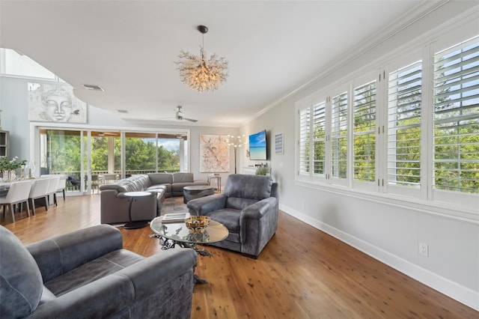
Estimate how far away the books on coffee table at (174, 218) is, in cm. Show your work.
Edges: (161, 218), (190, 216)
True size ~ 32.5 cm
Apparent size = sqrt((190 - 161)**2 + (218 - 216)**2) = 29 px
Focal length ~ 200 px
Distance = focal length * true size / apparent size = 200 * 32.5 / 29 = 224.1 cm
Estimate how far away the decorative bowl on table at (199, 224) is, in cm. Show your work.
Edges: (185, 223), (209, 223)
True size ~ 23.3 cm
Apparent size = 209 - 185 = 24 px
Distance = focal length * true size / apparent size = 200 * 23.3 / 24 = 194.2 cm
